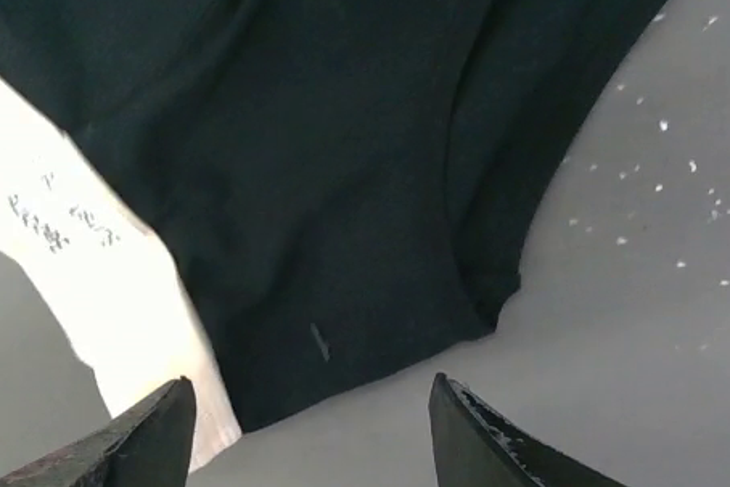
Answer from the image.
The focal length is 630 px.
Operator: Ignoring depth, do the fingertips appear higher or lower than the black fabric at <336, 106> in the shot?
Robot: Lower
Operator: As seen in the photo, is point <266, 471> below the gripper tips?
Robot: Yep
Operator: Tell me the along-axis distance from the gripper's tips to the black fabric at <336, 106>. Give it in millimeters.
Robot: 91 mm
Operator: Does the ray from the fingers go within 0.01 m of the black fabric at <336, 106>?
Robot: Nope
